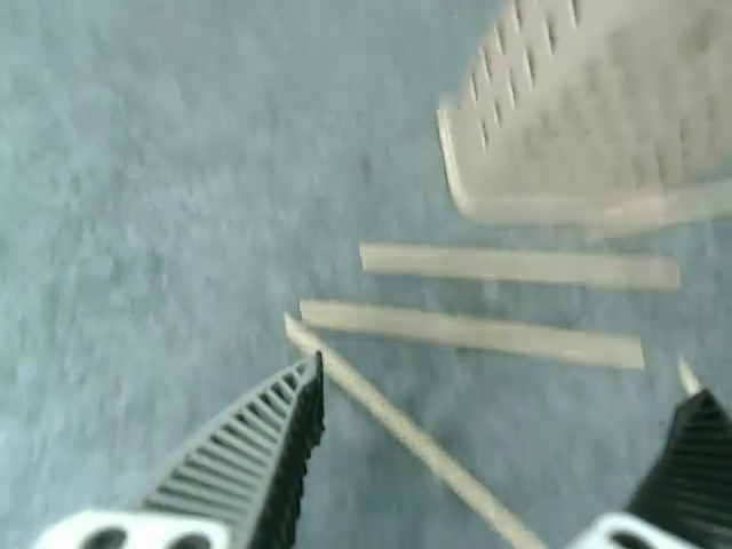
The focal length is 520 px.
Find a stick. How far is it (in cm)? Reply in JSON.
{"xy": [588, 348], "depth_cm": 27.9}
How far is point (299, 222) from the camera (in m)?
0.249
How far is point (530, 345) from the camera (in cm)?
26.9
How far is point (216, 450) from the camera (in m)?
0.091
